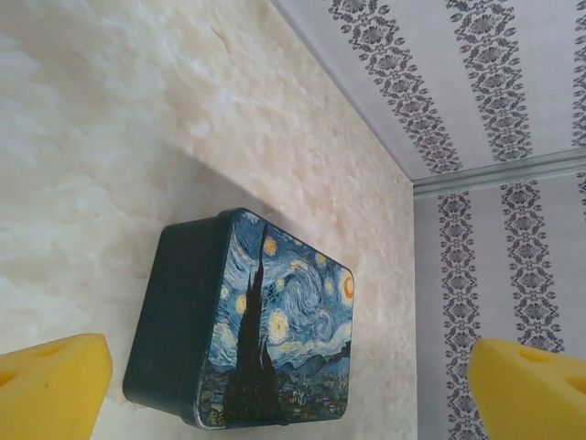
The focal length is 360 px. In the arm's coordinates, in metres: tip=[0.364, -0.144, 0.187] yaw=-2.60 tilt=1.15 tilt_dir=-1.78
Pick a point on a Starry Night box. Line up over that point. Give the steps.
Starry Night box: pixel (241, 346)
Where the gripper would land: (16, 336)
Offset right in the picture ≈ 0.090 m
Offset up in the picture ≈ -0.005 m
Picture right, in the arm's axes = (cos(yaw), sin(yaw)) = (cos(-2.60), sin(-2.60)) = (-0.857, -0.516)
Picture up, in the arm's axes = (-sin(yaw), cos(yaw)) = (0.516, -0.857)
Move = offset right × picture right + offset up × picture up = 0.090 × (-0.857, -0.516) + (-0.005) × (0.516, -0.857) = (-0.080, -0.042) m
New position = tip + move = (0.364, -0.144) + (-0.080, -0.042) = (0.284, -0.186) m
Distance to move = √((-0.080)² + (-0.042)²) = 0.090 m
Lined up before moving (within 0.02 m)? 0.090 ≥ 0.02, so no
